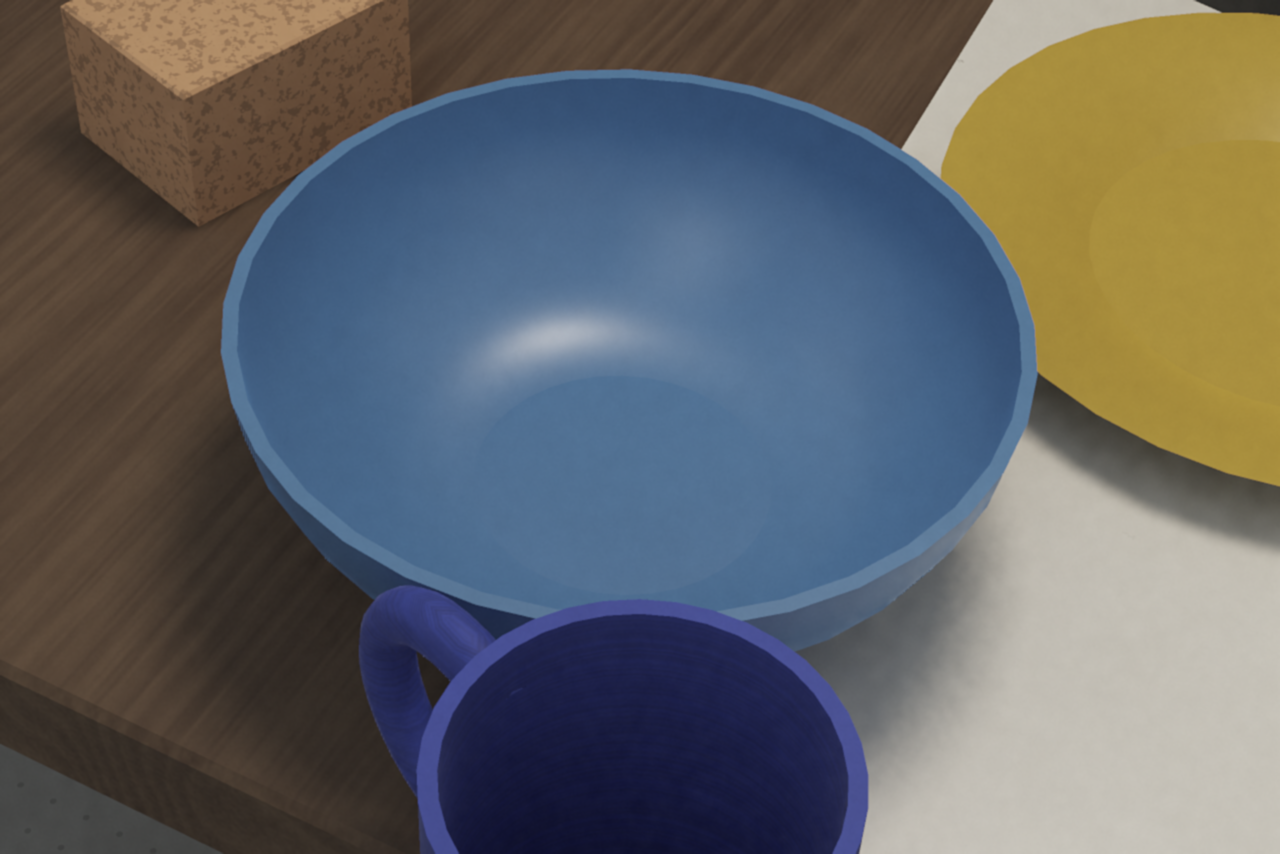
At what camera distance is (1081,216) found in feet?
1.78

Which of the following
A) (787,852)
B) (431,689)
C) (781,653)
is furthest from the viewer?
(431,689)

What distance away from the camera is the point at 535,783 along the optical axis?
0.38 metres

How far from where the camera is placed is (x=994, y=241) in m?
0.47

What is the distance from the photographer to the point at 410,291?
1.621 feet

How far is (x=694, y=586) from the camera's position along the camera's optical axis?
1.504ft

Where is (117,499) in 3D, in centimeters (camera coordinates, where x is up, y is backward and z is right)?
(-1.5, -47.4, -10.9)

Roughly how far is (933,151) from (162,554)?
0.22m

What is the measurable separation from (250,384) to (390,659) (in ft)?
0.26

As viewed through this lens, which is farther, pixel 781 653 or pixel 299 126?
pixel 299 126

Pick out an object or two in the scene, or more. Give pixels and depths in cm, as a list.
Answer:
- box (232, 88): 51.7 cm

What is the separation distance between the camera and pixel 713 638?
1.173 ft

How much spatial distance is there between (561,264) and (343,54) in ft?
0.26

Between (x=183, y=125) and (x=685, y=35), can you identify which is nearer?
(x=183, y=125)

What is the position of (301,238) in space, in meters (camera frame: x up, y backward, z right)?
(0.039, -0.470, -0.070)

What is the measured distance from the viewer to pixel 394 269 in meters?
0.49

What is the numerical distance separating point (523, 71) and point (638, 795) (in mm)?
248

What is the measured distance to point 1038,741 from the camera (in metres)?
0.44
